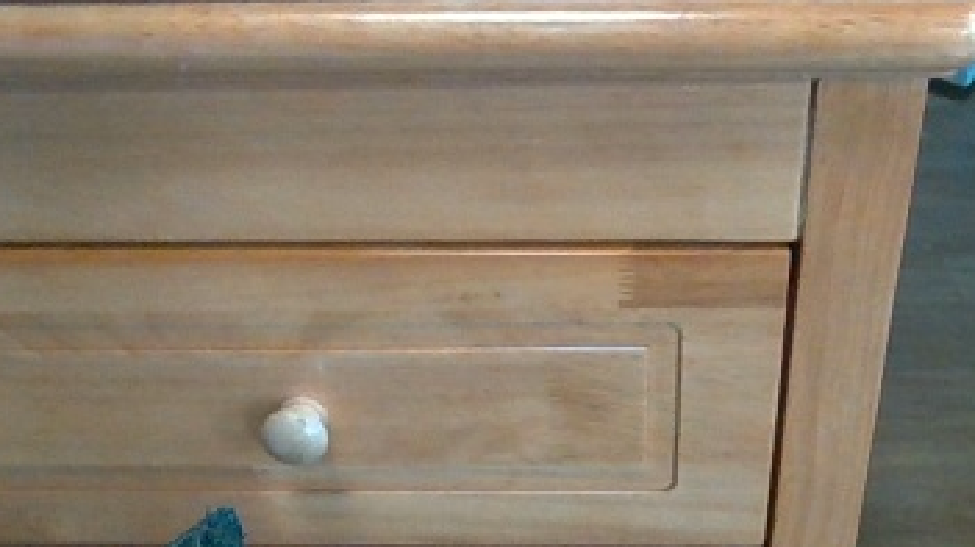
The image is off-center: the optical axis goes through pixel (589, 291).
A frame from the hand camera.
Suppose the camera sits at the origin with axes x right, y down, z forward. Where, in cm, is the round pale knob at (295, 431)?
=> [-11.1, 5.2, 41.5]
